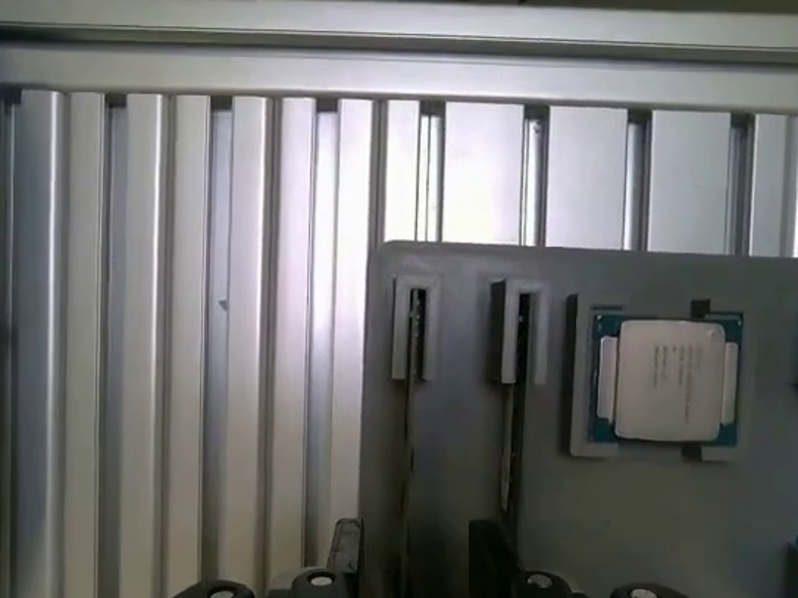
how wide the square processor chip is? 51 millimeters
